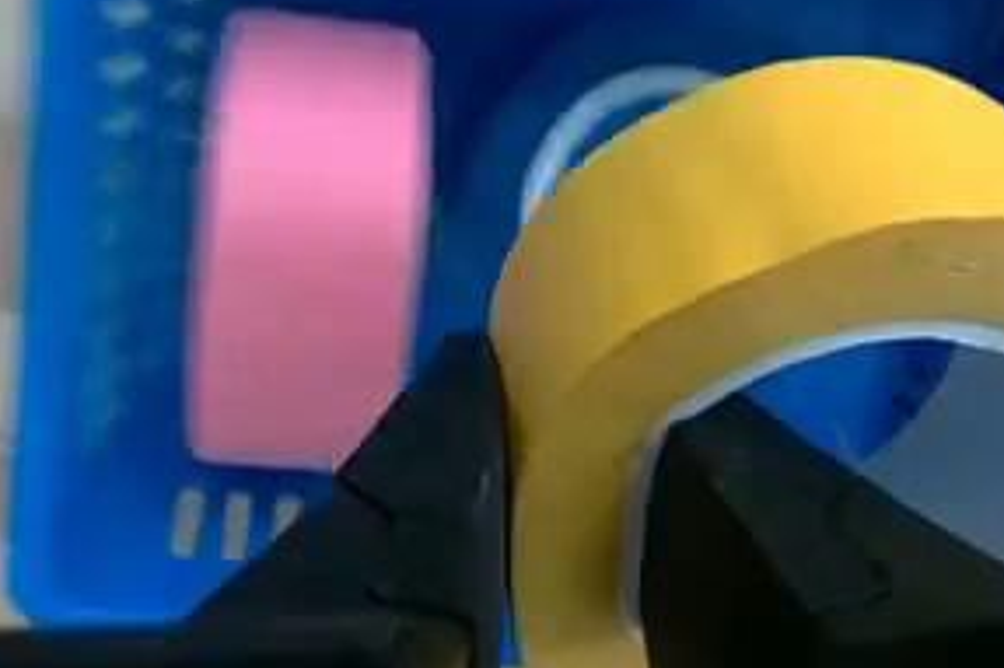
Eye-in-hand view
[request] Going by the picture, should the blue basket at (113, 78) be shifted right or left to make it less off-centre?
Options: right | left
[reply] right
[request] To crop this photo so the yellow tape roll at (862, 253) stays in but the pink roll at (306, 236) is cut off, which side should I trim from, right or left?
Options: right | left
[reply] left
[request] If this photo were rotated a quarter turn counterclockwise, would the yellow tape roll at (862, 253) end up above or below the pink roll at (306, 236)?
Options: above | below
[reply] above
[request] Moving straight from the camera at a steady speed, which of the yellow tape roll at (862, 253) or the pink roll at (306, 236) would be reached sooner?
Options: the yellow tape roll | the pink roll
[reply] the yellow tape roll
